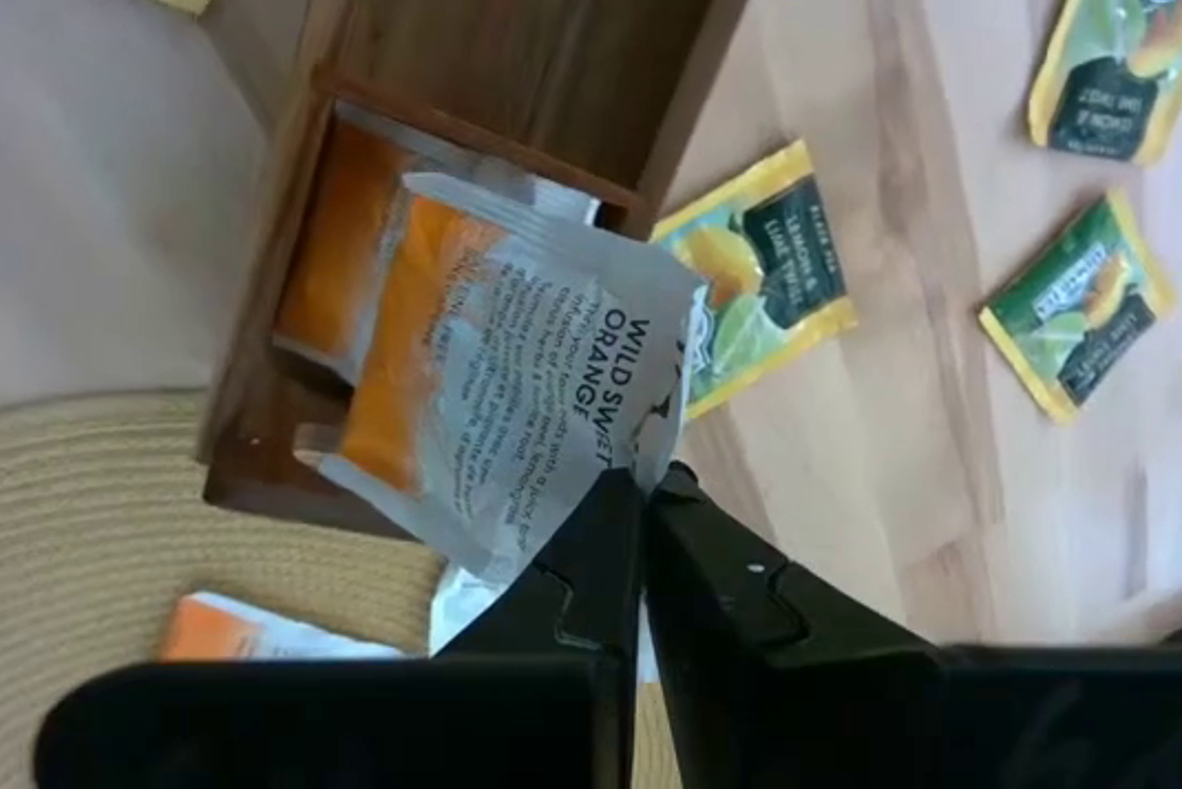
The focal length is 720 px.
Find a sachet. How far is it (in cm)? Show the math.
Position in the image: (502, 350)
Edge pixels: (464, 567), (566, 219)
Size in the image = √((566 - 464)² + (567 - 219)²) = 363 px
Physical size ≈ 6.2 cm
Distance = focal length × physical size / size in the image = 720 × 6.2 / 363 = 12.3 cm
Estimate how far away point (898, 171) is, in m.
0.23
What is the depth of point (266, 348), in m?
0.15
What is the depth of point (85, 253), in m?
0.17
